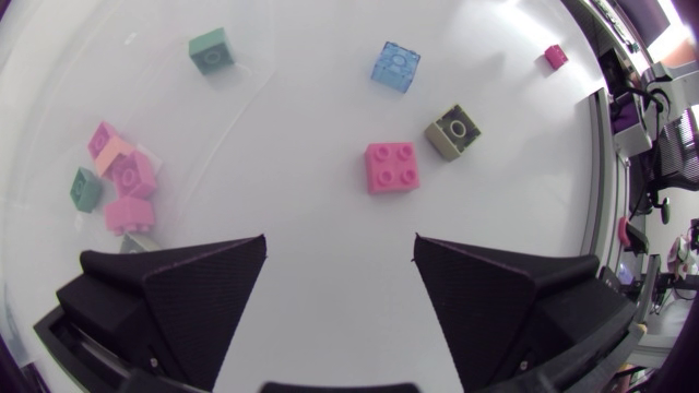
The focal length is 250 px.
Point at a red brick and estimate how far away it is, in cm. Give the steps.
Pixel: (392, 167)
Edges: (389, 142), (393, 193)
Size in pixels = √((393 - 389)² + (193 - 142)²) = 51 px
Real size ≈ 3.4 cm
Distance = focal length · real size / size in pixels = 250 · 3.4 / 51 = 16.7 cm
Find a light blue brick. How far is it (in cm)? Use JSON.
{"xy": [395, 66], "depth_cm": 17.7}
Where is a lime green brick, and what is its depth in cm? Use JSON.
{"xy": [452, 132], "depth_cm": 16.4}
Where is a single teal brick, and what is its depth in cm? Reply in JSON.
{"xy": [210, 49], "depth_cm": 16.4}
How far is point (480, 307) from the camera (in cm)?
6.2
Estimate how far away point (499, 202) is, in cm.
17.9
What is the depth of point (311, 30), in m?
0.202
